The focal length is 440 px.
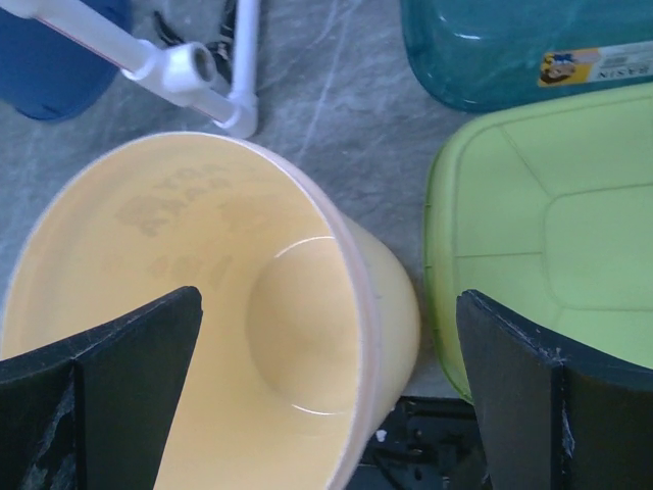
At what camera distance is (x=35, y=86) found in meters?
0.57

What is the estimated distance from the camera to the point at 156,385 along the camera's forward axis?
11.8 centimetres

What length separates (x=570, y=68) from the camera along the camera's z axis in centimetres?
36.6

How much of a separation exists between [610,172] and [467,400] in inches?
9.03

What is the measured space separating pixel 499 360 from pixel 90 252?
276 millimetres

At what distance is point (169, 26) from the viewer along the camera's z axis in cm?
58.2

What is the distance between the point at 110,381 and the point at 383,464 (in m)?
0.38

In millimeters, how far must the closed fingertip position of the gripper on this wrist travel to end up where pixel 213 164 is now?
162

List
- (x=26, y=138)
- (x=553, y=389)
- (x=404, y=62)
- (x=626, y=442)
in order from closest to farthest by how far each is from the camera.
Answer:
(x=626, y=442)
(x=553, y=389)
(x=404, y=62)
(x=26, y=138)

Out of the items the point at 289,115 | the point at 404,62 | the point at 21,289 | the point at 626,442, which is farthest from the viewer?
the point at 289,115

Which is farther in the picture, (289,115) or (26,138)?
(26,138)

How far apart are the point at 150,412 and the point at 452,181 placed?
0.969ft

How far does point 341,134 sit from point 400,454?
0.33 meters

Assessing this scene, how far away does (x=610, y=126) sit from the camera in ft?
1.03

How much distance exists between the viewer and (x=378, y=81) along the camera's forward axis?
0.47m

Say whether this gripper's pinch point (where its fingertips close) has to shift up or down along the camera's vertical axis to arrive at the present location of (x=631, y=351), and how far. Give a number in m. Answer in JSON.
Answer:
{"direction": "down", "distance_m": 0.055}

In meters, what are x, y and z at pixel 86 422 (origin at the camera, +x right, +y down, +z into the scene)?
(-0.046, 0.034, 0.087)

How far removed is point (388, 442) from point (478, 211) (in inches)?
9.27

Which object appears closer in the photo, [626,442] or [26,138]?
[626,442]

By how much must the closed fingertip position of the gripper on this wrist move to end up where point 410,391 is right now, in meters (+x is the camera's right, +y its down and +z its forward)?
(0.081, 0.123, 0.275)

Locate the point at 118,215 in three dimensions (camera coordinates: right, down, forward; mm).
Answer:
(-137, -19, 297)

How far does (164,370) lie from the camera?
12.4 centimetres

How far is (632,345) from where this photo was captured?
11.58 inches

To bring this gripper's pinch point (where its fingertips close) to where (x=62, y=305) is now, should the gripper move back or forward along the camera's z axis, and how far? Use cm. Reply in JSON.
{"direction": "forward", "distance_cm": 14.4}

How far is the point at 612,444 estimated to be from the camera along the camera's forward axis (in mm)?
61

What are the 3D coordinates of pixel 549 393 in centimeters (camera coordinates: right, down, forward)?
(4.1, 2.8, 8.0)

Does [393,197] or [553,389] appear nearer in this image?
[553,389]
